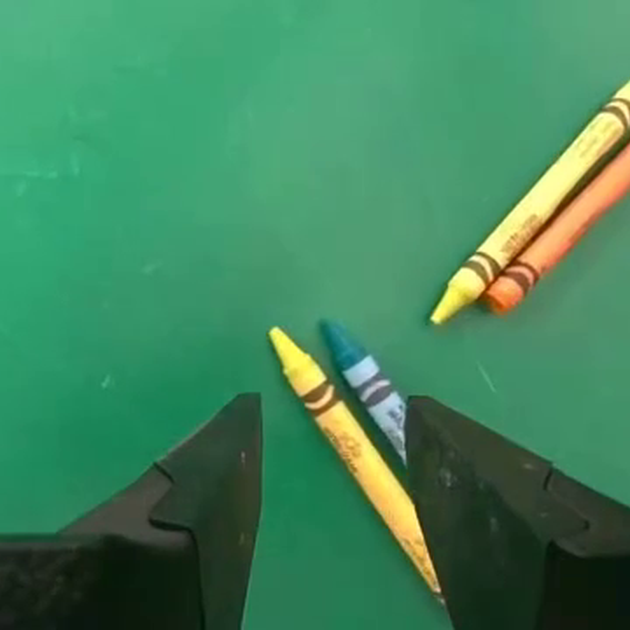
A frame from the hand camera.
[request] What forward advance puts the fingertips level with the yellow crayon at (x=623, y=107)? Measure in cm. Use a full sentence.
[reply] Projected onto the approach axis, the distance from the fingertips to the yellow crayon at (x=623, y=107) comes to 6.9 cm.
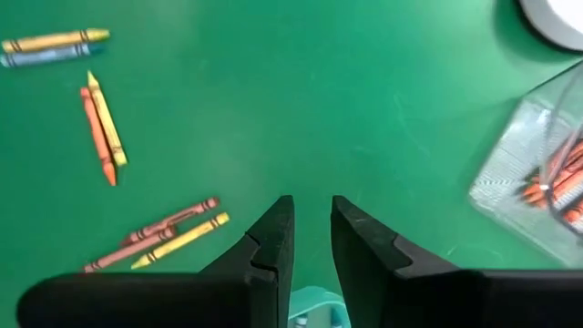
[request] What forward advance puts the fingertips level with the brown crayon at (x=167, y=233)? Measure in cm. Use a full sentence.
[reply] Projected onto the approach axis, the distance from the fingertips to the brown crayon at (x=167, y=233) comes to 12.1 cm.
